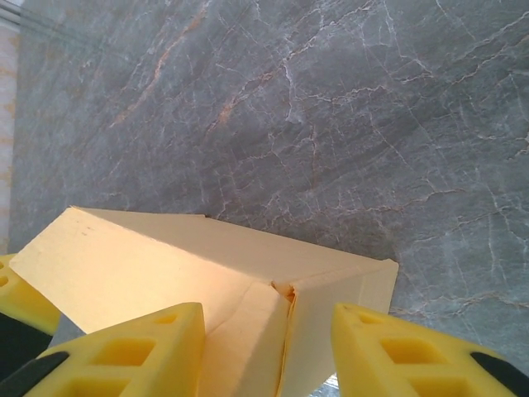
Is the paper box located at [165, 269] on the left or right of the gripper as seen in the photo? left
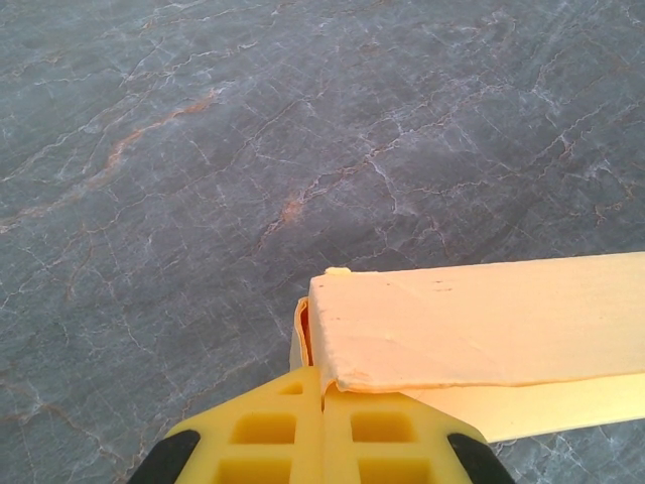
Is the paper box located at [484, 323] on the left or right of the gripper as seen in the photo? right
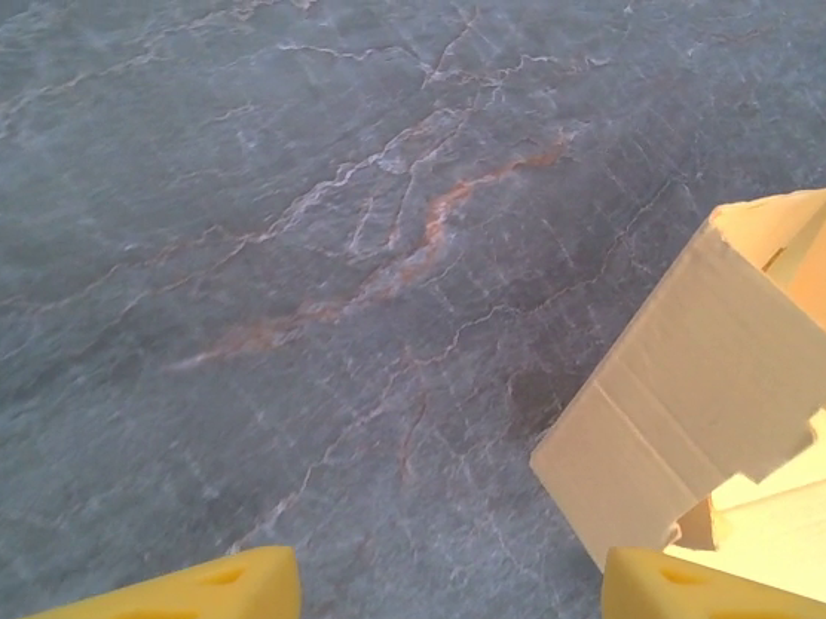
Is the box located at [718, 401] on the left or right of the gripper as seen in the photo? right
